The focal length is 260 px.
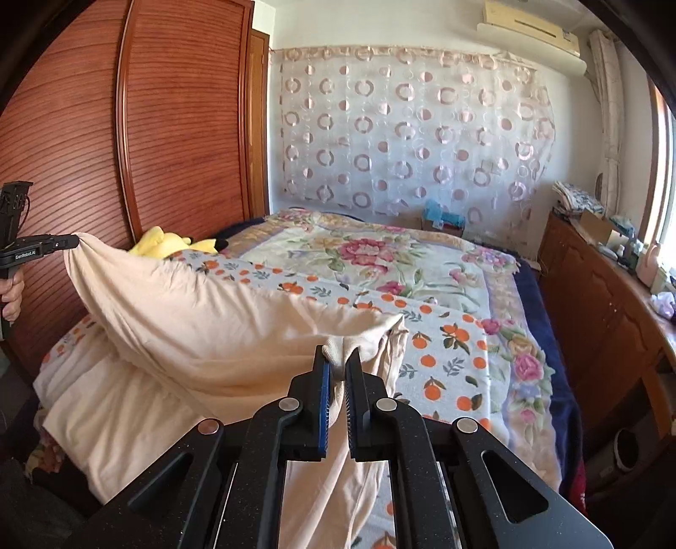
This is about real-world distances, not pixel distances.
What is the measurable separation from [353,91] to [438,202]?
110.7 centimetres

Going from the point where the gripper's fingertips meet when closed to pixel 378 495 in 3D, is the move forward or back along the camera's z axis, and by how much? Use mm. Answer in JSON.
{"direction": "forward", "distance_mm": 66}

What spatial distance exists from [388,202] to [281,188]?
1008 mm

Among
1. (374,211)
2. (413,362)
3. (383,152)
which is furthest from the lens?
(374,211)

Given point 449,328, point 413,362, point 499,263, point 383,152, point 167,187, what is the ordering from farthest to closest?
point 383,152
point 499,263
point 167,187
point 449,328
point 413,362

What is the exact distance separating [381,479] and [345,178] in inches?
83.57

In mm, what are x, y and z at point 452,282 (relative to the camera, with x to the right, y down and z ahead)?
(473, -21, 988)

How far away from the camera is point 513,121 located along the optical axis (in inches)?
49.48

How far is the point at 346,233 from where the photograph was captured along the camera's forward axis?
1.338 metres

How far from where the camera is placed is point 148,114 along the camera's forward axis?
2.046ft

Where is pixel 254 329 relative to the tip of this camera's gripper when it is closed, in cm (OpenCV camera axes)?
(-6.9, -0.2, 7.8)

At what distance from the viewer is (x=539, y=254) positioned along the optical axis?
5.299ft

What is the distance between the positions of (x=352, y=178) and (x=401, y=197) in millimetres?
424

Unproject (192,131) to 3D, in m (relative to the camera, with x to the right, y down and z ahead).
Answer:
(-0.629, -0.681, 0.859)

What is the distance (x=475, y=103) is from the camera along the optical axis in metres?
1.320

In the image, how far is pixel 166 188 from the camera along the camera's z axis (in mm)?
851

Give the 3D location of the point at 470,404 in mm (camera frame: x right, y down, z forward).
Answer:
(172, 150, 279)

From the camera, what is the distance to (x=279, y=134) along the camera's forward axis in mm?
1999

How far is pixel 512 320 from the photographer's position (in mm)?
798

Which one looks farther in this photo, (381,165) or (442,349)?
(381,165)

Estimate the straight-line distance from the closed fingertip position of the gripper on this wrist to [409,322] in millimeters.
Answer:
303

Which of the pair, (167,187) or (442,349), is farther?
(167,187)

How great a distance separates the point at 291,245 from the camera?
117.8 cm

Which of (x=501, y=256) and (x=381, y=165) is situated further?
(x=381, y=165)

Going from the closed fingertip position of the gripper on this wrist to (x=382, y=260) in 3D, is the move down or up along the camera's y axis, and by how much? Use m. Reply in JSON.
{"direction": "up", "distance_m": 0.155}

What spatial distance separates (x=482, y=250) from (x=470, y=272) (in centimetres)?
30.9

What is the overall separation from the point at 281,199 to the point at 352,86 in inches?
48.77
